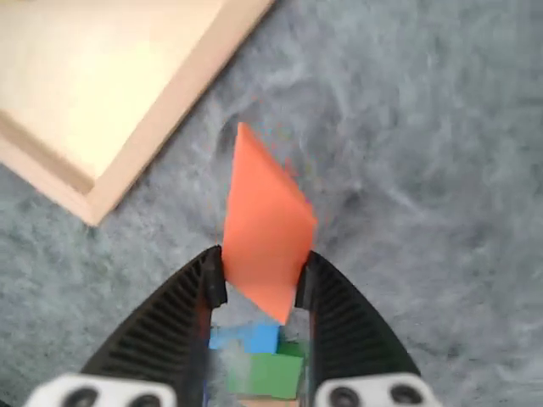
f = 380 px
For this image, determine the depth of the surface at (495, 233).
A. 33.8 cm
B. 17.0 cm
B. 17.0 cm
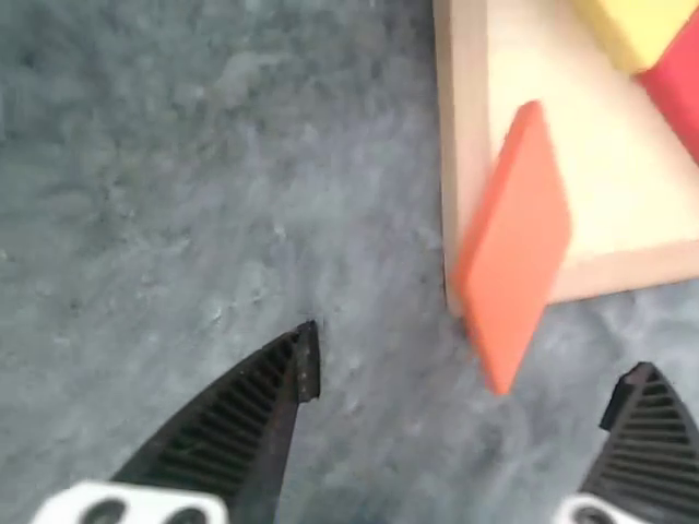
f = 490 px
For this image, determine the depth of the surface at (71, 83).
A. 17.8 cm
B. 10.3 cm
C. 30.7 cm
B. 10.3 cm
